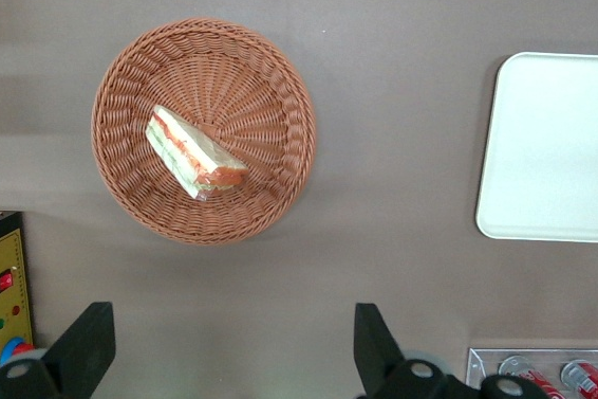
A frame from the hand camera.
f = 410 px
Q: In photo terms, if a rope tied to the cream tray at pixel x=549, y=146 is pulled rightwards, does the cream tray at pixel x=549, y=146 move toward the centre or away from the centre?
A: away from the centre
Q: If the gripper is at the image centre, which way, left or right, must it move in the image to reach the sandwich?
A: left
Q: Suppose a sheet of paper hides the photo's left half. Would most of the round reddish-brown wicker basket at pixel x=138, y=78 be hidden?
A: yes
